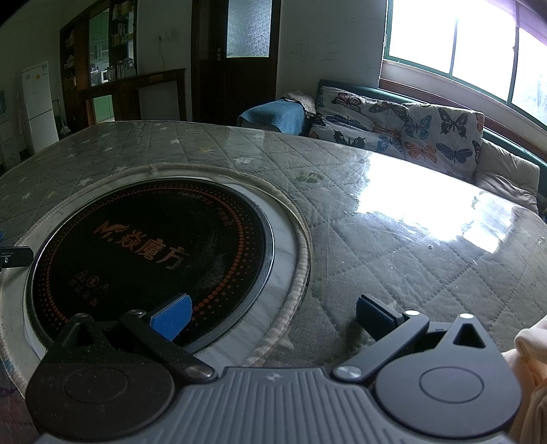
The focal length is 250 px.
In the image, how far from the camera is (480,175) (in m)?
1.200

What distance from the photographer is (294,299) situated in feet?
0.529

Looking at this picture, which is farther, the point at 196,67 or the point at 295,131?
the point at 196,67

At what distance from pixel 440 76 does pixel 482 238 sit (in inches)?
92.11

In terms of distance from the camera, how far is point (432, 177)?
0.343 metres

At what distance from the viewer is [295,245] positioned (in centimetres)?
20.8

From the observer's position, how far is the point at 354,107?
1.402m

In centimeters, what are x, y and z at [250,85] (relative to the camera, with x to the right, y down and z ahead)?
(-20.8, -135.7, 200.7)

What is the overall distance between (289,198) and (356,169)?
134mm

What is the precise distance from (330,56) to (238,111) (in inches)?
41.21

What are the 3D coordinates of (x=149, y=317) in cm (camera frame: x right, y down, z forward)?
(-4.9, 3.3, 8.9)

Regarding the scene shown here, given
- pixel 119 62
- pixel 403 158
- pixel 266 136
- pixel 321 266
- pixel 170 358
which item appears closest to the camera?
pixel 170 358

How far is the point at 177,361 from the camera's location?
6.2cm

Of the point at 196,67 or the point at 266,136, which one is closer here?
the point at 266,136

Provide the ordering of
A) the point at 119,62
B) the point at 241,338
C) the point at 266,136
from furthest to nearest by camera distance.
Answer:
the point at 119,62 > the point at 266,136 > the point at 241,338

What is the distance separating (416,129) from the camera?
4.238 ft

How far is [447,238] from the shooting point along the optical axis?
220 mm

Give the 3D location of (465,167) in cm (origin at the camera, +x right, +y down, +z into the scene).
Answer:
(121.9, -43.1, 123.5)

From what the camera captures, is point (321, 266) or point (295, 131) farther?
point (295, 131)

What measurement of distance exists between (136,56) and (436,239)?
308.7 cm

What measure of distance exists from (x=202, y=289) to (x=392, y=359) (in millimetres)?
133

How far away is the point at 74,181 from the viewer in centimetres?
28.5

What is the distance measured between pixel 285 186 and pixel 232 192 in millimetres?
58
